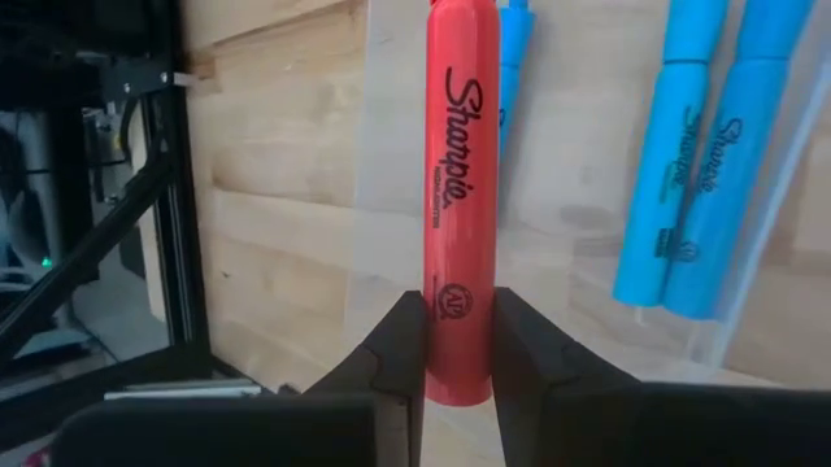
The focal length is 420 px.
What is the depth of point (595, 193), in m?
0.191
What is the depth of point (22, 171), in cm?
70.4
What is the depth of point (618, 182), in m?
0.183
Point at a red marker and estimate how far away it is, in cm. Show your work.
Pixel: (461, 170)
Edges: (424, 202), (496, 204)
Size in pixels = √((496 − 424)² + (204 − 202)²) = 72 px
Actual size ≈ 1.6 cm
Distance from the camera = focal length × actual size ÷ size in pixels = 420 × 1.6 ÷ 72 = 9.3 cm
